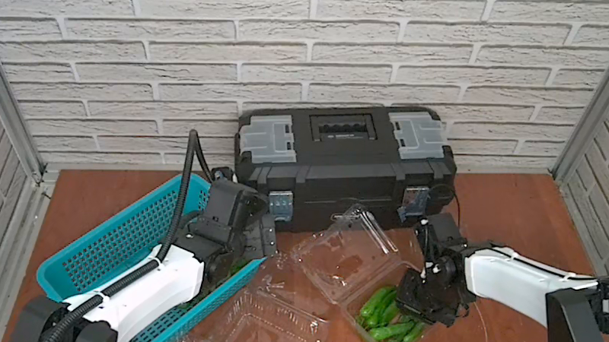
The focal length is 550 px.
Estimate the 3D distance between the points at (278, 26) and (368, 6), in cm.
16.3
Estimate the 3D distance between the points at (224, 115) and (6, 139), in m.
0.460
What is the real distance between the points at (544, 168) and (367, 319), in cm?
63.0
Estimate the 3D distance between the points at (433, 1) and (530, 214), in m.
0.501
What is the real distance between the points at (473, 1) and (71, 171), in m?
0.888
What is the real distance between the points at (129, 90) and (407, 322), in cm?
70.7
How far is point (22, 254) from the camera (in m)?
1.110
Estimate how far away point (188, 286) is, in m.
0.644
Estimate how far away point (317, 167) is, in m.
1.001
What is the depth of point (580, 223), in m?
1.210
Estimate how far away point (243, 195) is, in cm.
73.8
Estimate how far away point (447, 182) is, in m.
1.019
